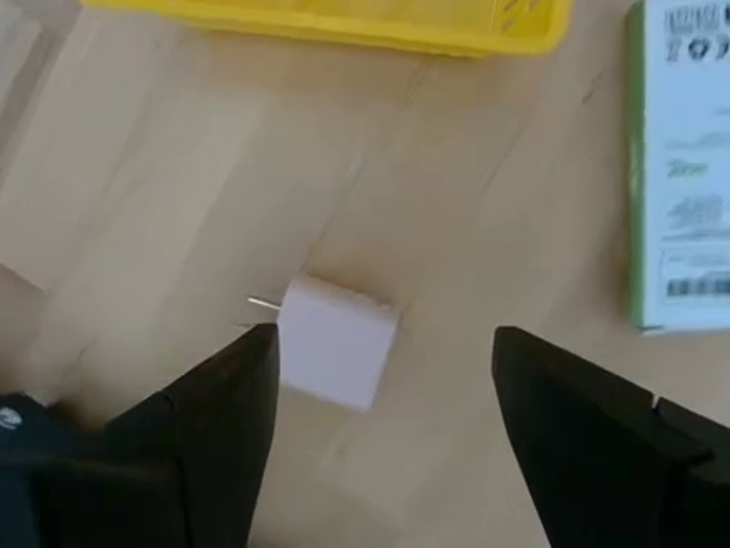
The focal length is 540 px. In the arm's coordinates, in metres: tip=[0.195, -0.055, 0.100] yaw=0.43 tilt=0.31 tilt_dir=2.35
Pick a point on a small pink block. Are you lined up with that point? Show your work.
Small pink block: pixel (339, 341)
Going straight down, the gripper lands at: (378, 284)
Offset right in the image: about -0.015 m
Offset up in the image: about -0.020 m
Image right, in the arm's axes = (cos(yaw), sin(yaw)) = (cos(0.43), sin(0.43)) = (0.909, 0.417)
Image up, in the arm's axes = (-sin(yaw), cos(yaw)) = (-0.417, 0.909)
Move = offset right * image right + offset up * image up = -0.015 * (0.909, 0.417) + (-0.020) * (-0.417, 0.909) = (-0.005, -0.024) m
New position = tip + move = (0.195, -0.055) + (-0.005, -0.024) = (0.190, -0.079) m
Distance to move = sqrt((-0.005)^2 + (-0.024)^2) = 0.025 m
Lined up (within 0.02 m)? 0.025 >= 0.02, so no
